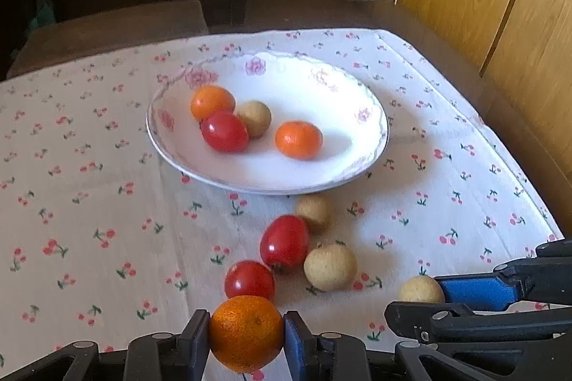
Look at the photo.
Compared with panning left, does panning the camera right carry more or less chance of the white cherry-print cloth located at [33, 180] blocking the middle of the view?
Less

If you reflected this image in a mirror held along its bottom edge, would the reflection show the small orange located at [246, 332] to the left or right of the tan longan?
Left

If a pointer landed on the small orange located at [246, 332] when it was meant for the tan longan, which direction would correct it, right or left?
Right

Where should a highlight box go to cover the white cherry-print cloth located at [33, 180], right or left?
Left

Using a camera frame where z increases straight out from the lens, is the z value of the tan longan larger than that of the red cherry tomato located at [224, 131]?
No

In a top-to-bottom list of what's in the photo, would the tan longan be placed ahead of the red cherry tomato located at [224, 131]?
No

